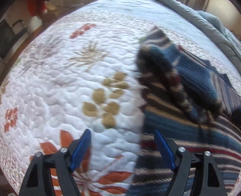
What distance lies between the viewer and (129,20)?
0.297 metres

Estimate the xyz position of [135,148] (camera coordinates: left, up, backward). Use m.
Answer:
(-0.022, -0.072, -0.126)

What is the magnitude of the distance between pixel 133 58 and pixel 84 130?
16.2 cm

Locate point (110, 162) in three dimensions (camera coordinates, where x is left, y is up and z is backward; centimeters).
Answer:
(1.3, -8.8, -11.4)

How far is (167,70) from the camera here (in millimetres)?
113

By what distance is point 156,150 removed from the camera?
0.383 feet

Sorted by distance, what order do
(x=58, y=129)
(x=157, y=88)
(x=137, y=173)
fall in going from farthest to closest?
1. (x=157, y=88)
2. (x=58, y=129)
3. (x=137, y=173)

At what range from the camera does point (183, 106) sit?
5.50 inches

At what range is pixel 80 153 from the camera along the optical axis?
0.079 metres

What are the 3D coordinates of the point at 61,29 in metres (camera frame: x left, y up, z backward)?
(0.223, 0.264, -0.255)

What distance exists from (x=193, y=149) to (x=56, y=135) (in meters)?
0.226

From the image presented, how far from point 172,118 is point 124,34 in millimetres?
243

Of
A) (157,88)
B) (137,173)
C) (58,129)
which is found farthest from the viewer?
(157,88)

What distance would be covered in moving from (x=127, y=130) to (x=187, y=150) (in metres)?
0.087

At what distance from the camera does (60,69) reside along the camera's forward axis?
17.2 centimetres

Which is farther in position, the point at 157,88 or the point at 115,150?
the point at 157,88

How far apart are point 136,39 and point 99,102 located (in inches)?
7.89

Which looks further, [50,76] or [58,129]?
[50,76]

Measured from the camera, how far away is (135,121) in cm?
14.1

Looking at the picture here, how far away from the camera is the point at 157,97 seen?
0.151 m

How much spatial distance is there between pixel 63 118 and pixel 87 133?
0.175ft

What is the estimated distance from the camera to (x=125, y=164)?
0.115 metres
